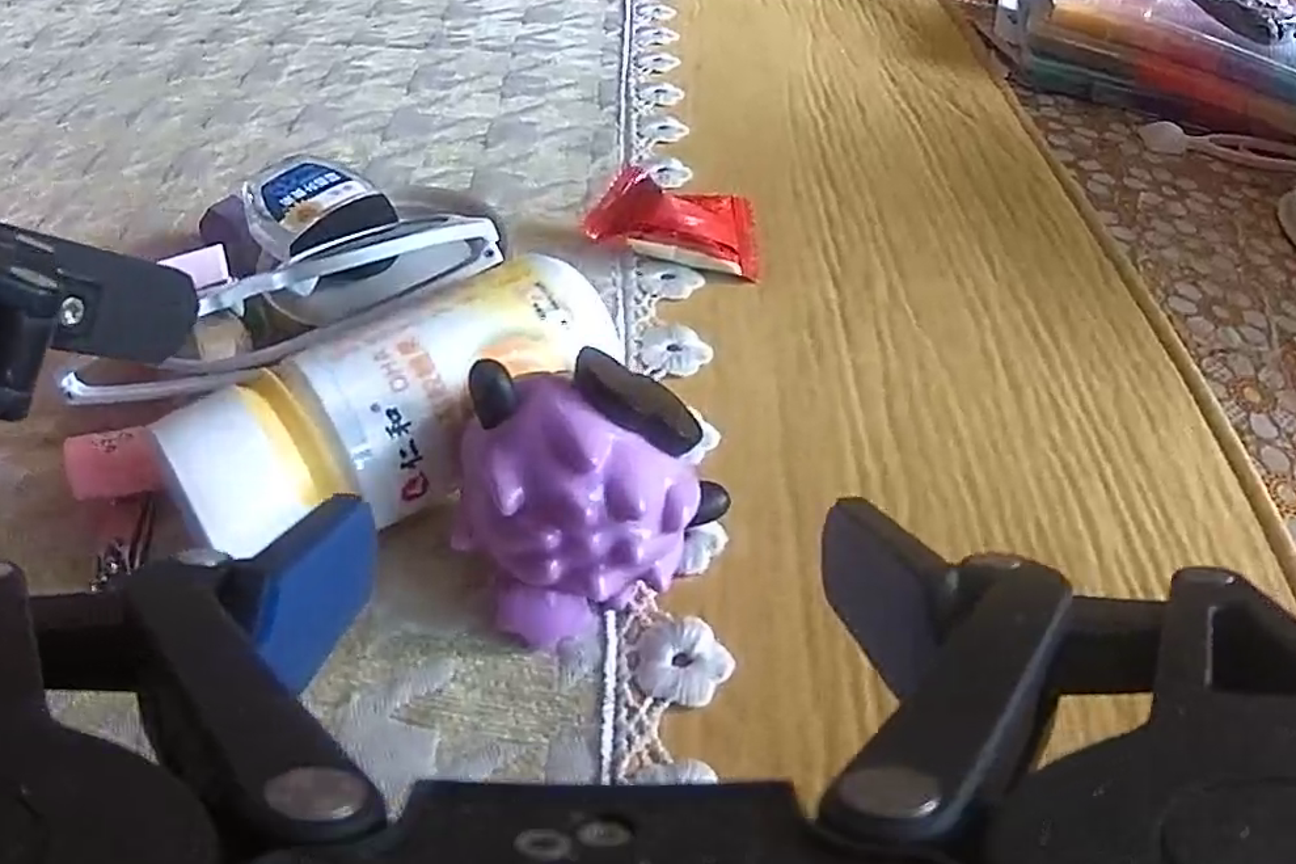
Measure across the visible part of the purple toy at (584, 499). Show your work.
True size: about 4.8 cm
Endpoints: (518, 379), (632, 587)
Size in the image = sqrt((632 - 518)^2 + (587 - 379)^2) = 237 px
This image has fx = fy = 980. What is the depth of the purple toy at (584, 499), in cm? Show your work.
Distance = focal length * true size / size in the image = 980 * 4.8 / 237 = 19.8 cm
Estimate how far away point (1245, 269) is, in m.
0.329
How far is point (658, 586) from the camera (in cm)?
20.9
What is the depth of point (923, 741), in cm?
6.1
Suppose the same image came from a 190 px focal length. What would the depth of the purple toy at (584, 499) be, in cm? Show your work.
Distance = focal length * true size / size in the image = 190 * 4.8 / 237 = 3.8 cm
